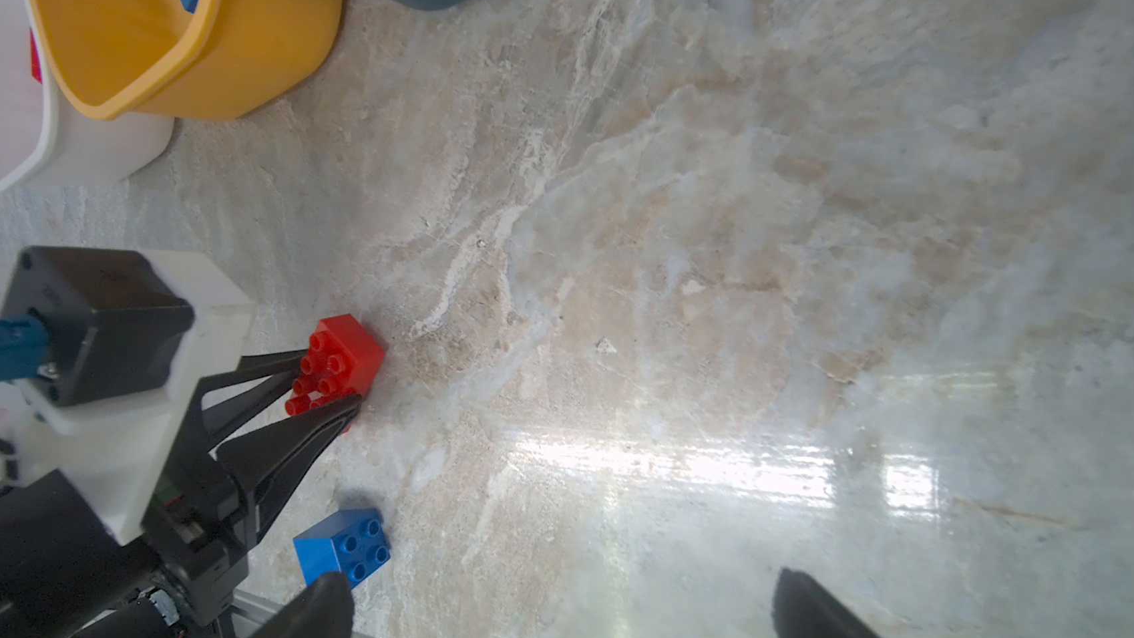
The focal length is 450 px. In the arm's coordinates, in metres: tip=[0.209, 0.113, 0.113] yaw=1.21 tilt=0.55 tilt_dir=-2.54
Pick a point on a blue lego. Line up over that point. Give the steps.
Blue lego: at (344, 546)
Where the gripper would land: (671, 430)
Offset right in the image ≈ -0.174 m
Offset up in the image ≈ -0.084 m
Image right, in the arm's axes = (cos(yaw), sin(yaw)) = (cos(1.21), sin(1.21)) = (0.353, 0.936)
Image up, in the arm's axes = (-sin(yaw), cos(yaw)) = (-0.936, 0.353)
Move = offset right × image right + offset up × image up = -0.174 × (0.353, 0.936) + (-0.084) × (-0.936, 0.353) = (0.017, -0.193) m
Target = tip + move = (0.209, 0.113) + (0.017, -0.193) = (0.226, -0.080) m
Length of the move = √(0.017² + (-0.193)²) = 0.194 m
Lined up already (within 0.02 m)? 0.194 ≥ 0.02, so no
